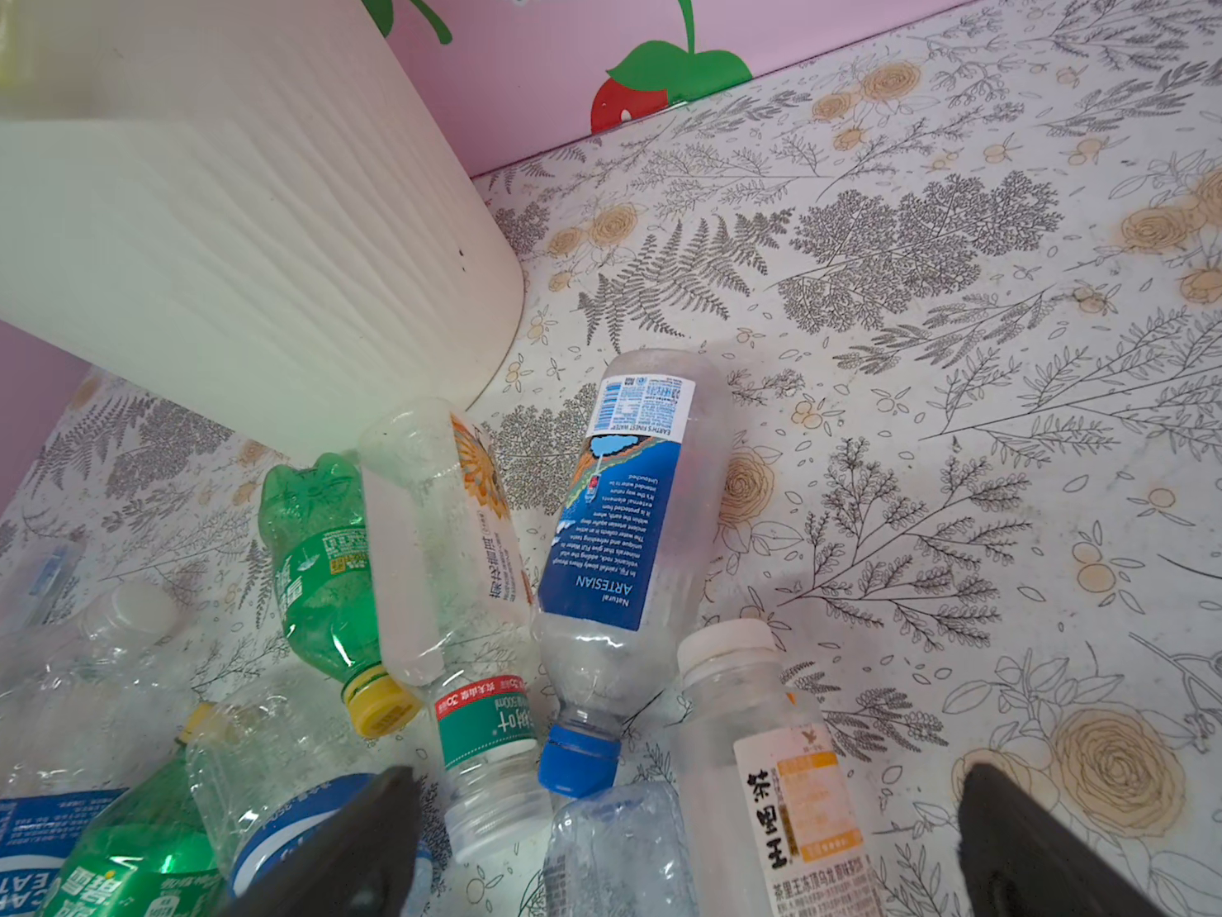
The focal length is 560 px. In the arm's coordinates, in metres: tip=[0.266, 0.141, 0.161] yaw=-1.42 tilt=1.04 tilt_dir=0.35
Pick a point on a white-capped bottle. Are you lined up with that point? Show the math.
White-capped bottle: pixel (784, 876)
Where the gripper would land, going straight down: (784, 815)
Gap right in the picture ~ -0.002 m
Gap up in the picture ~ -0.015 m
Picture right, in the arm's axes = (cos(yaw), sin(yaw)) = (cos(-1.42), sin(-1.42)) = (0.150, -0.989)
Picture up, in the arm's axes = (-sin(yaw), cos(yaw)) = (0.989, 0.150)
Move = gap right * picture right + gap up * picture up = -0.002 * (0.150, -0.989) + (-0.015) * (0.989, 0.150) = (-0.015, 0.000) m
Target = tip + move = (0.266, 0.141) + (-0.015, 0.000) = (0.251, 0.141) m
Distance to move = sqrt((-0.015)**2 + 0.000**2) = 0.015 m
Lined up (within 0.02 m)? 0.015 < 0.02, so yes
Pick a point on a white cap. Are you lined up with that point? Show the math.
White cap: pixel (712, 642)
Where the gripper would land, going straight down: (784, 815)
Gap right in the picture ~ -0.023 m
Gap up in the picture ~ 0.054 m
Picture right, in the arm's axes = (cos(yaw), sin(yaw)) = (cos(-1.42), sin(-1.42)) = (0.150, -0.989)
Picture up, in the arm's axes = (-sin(yaw), cos(yaw)) = (0.989, 0.150)
Move = gap right * picture right + gap up * picture up = -0.023 * (0.150, -0.989) + 0.054 * (0.989, 0.150) = (0.050, 0.031) m
Target = tip + move = (0.266, 0.141) + (0.050, 0.031) = (0.316, 0.172) m
Distance to move = sqrt(0.050**2 + 0.031**2) = 0.059 m
Lined up (within 0.02 m)? 0.059 >= 0.02, so no
